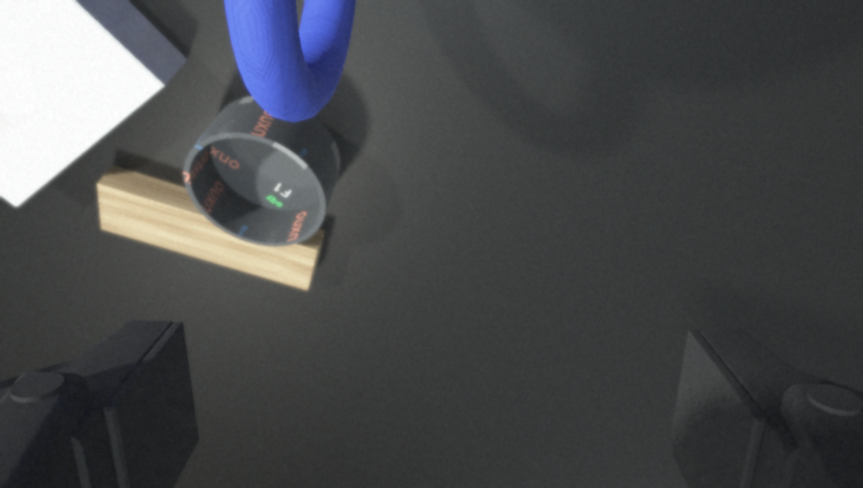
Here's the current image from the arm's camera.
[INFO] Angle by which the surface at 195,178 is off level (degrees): 89
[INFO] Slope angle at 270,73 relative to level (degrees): 22
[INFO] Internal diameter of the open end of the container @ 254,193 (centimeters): 3.6
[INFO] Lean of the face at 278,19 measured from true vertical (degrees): 40
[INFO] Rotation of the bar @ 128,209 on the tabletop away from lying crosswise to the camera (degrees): 17
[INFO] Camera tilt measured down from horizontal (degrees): 46
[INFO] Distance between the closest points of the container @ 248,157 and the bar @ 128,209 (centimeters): 0.5
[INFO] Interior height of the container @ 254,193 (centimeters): 1.4
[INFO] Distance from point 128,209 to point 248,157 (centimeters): 4.6
